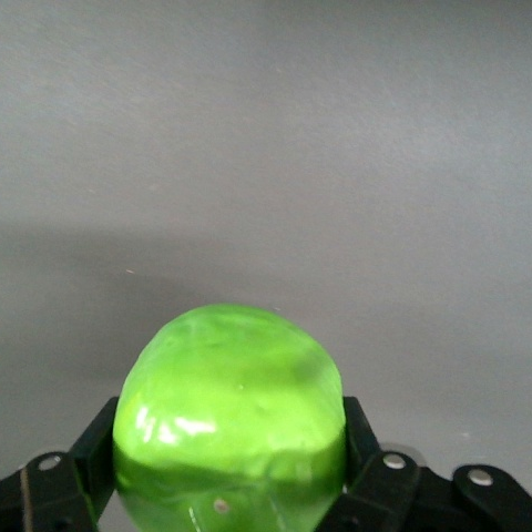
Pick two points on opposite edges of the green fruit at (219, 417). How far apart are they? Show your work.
Physical span ≈ 6.9 cm
Endpoints: (115, 417), (344, 417)
Apparent span = 344 - 115 = 229 px
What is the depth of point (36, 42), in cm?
28.0
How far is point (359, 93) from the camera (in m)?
0.284
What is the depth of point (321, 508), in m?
0.122
